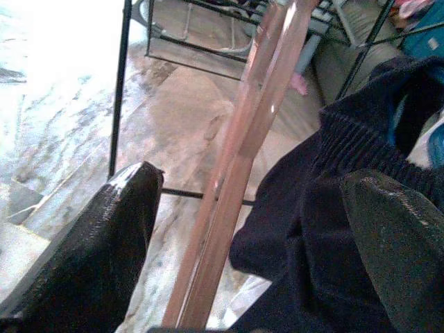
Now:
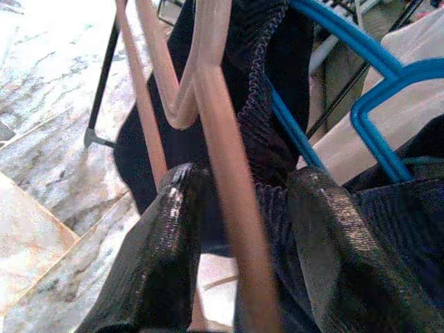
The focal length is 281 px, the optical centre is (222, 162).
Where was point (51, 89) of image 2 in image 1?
[66, 145]
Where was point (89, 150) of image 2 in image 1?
hidden
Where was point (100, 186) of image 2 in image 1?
hidden
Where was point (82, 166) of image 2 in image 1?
hidden
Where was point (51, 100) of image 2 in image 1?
[68, 156]
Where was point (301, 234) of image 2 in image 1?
on the gripper
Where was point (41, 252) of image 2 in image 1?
hidden
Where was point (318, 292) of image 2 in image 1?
on the gripper
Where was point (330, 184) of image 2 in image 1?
on the gripper
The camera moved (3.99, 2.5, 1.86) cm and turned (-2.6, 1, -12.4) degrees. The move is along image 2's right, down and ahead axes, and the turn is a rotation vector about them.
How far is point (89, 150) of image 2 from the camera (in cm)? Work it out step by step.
Match in image 1: hidden, so can't triangulate
Depth by eye ≈ 81.8 cm
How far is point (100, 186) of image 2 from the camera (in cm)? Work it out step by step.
Match in image 1: hidden, so can't triangulate
Depth by eye ≈ 78.9 cm
